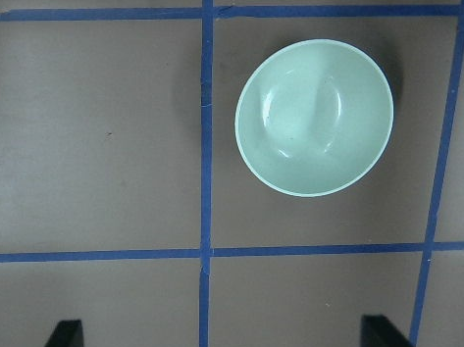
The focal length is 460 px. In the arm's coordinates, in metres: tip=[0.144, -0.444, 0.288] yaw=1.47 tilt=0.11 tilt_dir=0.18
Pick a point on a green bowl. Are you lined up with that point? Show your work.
Green bowl: pixel (315, 109)
Spot straight below the gripper: (188, 157)
Offset right in the picture ≈ 0.122 m
Offset up in the picture ≈ 0.046 m
Picture right, in the arm's axes = (cos(yaw), sin(yaw)) = (cos(1.47), sin(1.47)) = (0.101, 0.995)
Picture up, in the arm's axes = (-sin(yaw), cos(yaw)) = (-0.995, 0.101)
Move = offset right * picture right + offset up * picture up = 0.122 * (0.101, 0.995) + 0.046 * (-0.995, 0.101) = (-0.033, 0.126) m
Target = tip + move = (0.144, -0.444) + (-0.033, 0.126) = (0.111, -0.318) m
Length of the move = sqrt((-0.033)^2 + 0.126^2) = 0.130 m
Lined up (within 0.02 m)? 0.130 >= 0.02, so no
